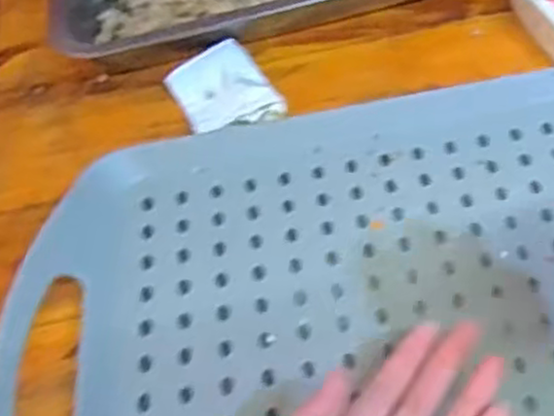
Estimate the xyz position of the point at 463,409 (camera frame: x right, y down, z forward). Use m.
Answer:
(0.081, 0.088, 0.310)

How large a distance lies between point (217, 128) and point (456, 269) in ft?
0.600

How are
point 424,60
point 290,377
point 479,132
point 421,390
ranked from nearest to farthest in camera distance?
point 421,390, point 290,377, point 479,132, point 424,60

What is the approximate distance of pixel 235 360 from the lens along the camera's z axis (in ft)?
1.271

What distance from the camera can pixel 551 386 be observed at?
344 mm

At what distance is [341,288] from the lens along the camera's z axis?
400 mm

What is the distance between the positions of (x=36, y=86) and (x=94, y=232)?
0.550ft

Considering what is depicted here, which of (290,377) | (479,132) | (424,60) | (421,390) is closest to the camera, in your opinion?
(421,390)

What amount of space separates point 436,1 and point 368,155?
6.06 inches

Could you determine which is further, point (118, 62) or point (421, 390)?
point (118, 62)

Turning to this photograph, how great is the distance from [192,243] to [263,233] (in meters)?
0.042

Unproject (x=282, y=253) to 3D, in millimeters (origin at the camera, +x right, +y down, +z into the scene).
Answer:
(5, 26, 420)

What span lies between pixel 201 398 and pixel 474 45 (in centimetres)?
29.8

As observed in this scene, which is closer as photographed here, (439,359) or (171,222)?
(439,359)

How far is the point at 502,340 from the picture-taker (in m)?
0.363

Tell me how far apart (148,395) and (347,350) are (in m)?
0.103

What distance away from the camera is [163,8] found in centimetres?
55.1

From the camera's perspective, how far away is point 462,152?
0.436 m

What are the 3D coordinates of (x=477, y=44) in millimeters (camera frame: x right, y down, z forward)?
(142, -116, 494)

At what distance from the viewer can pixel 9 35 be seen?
587 mm

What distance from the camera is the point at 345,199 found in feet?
1.420

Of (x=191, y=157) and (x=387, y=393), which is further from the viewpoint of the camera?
(x=191, y=157)

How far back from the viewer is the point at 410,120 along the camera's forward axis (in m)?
0.460
